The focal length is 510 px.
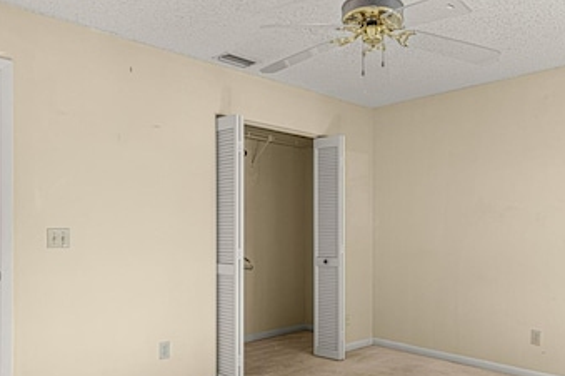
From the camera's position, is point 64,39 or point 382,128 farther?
point 382,128

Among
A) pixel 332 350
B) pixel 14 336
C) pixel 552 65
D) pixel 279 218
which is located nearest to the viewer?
pixel 14 336

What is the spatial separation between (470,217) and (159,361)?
9.36ft

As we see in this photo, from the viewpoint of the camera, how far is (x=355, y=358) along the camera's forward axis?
4.71m

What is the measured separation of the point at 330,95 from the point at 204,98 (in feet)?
4.60

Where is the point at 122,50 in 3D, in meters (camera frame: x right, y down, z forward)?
(-1.06, -0.92, 3.68)

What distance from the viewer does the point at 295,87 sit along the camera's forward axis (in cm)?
471

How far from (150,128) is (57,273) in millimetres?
1150

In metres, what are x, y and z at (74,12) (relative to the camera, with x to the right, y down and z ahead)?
(-1.22, -1.03, 3.30)

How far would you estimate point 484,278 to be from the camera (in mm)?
4324

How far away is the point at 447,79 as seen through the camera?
14.1 ft

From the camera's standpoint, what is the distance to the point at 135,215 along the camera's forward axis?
3.66 metres

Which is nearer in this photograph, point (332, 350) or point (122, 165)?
point (122, 165)

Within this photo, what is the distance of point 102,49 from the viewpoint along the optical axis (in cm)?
360

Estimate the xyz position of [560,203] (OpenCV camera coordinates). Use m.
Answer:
(2.20, 0.12, 3.83)

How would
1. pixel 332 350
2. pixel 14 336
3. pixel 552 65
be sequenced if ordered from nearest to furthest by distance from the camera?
pixel 14 336 < pixel 552 65 < pixel 332 350

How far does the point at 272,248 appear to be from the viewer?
6.00 m

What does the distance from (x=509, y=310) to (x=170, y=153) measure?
301cm

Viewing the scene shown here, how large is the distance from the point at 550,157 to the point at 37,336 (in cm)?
384

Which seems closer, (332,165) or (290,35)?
(290,35)

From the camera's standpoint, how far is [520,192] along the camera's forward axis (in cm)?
411

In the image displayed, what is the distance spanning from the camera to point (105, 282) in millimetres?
3490

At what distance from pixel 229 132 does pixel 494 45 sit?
2.02m
